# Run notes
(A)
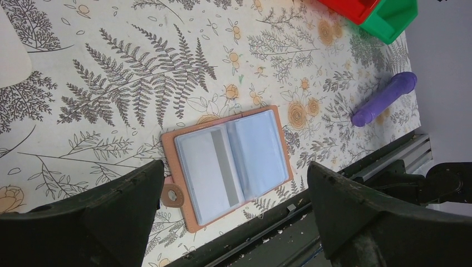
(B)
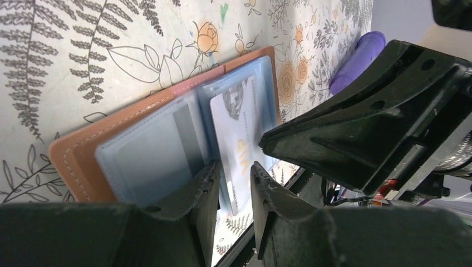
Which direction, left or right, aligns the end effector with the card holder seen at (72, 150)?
left
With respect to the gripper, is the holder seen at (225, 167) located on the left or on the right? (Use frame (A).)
left
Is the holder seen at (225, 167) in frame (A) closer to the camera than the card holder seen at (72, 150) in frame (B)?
Nope.
